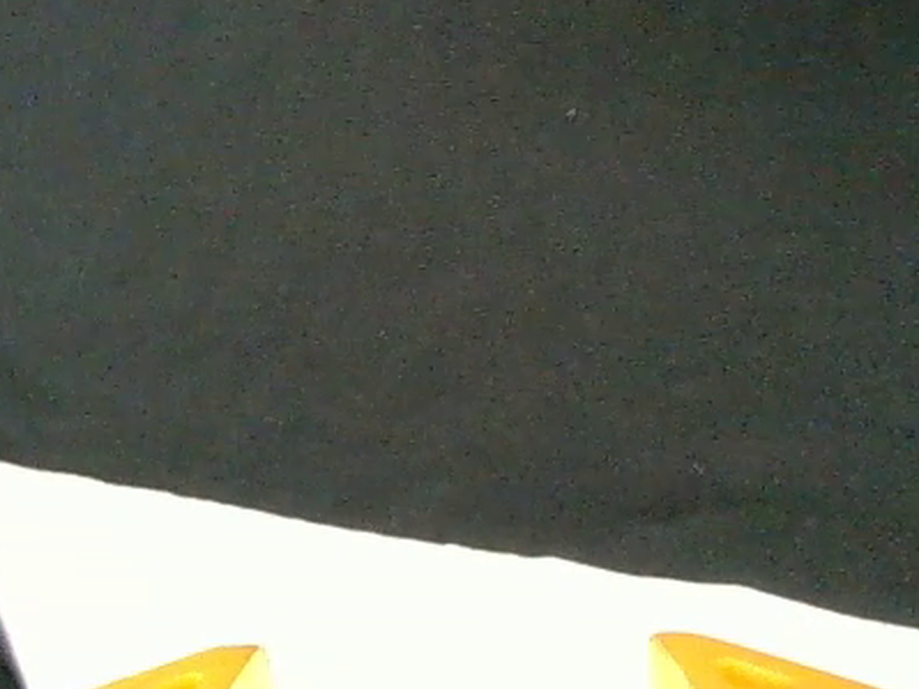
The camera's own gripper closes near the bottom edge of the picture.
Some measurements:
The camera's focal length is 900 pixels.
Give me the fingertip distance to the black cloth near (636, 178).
113 millimetres
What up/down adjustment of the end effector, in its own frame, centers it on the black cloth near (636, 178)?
up by 25 millimetres
